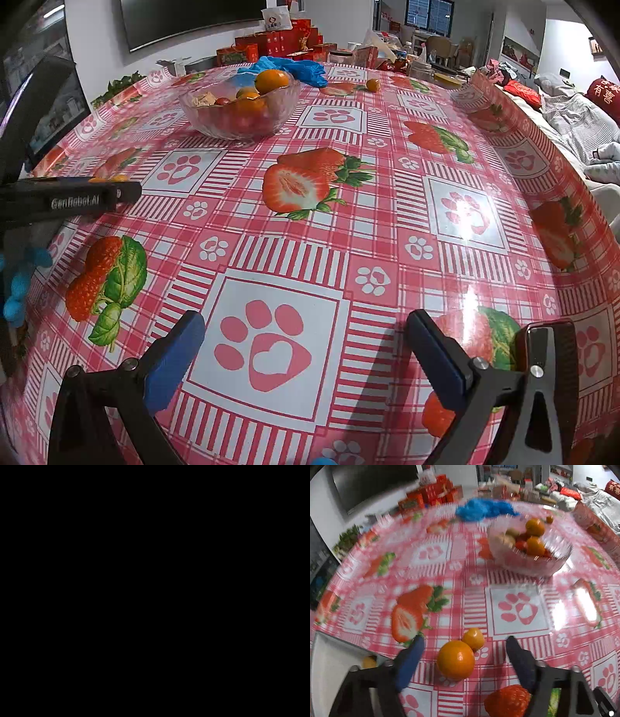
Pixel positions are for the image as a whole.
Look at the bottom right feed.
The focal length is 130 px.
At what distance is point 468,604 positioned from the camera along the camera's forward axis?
0.153m

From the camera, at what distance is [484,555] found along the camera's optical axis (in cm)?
20.4

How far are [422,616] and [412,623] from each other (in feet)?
0.049

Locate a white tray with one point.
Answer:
(329, 661)

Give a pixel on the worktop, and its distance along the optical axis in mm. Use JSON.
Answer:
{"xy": [516, 606], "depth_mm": 144}

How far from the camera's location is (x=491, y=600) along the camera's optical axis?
0.152m

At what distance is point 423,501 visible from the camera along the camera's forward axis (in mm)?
1477

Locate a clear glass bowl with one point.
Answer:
[531,557]

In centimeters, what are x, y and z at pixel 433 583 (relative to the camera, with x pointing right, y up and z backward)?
(-4.4, 1.1, -18.1)

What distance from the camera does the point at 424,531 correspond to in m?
0.297

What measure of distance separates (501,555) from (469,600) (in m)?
0.070

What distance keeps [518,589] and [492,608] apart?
45mm

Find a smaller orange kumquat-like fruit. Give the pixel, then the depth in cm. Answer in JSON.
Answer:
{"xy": [473, 639], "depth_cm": 11.2}

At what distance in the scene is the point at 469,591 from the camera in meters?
0.164

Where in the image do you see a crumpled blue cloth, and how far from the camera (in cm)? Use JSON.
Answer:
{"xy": [484, 509], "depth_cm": 29.1}

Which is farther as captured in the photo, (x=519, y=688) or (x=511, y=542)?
(x=511, y=542)

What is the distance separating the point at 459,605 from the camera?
0.506 feet

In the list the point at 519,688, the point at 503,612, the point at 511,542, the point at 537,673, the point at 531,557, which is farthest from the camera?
the point at 511,542

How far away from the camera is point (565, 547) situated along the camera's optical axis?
14.1 cm

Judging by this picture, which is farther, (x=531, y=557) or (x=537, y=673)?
(x=531, y=557)

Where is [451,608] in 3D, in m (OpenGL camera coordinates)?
(-0.016, -0.021, -0.152)

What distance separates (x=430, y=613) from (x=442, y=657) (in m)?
0.070

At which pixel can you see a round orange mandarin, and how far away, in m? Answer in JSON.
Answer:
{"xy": [456, 660], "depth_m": 0.089}
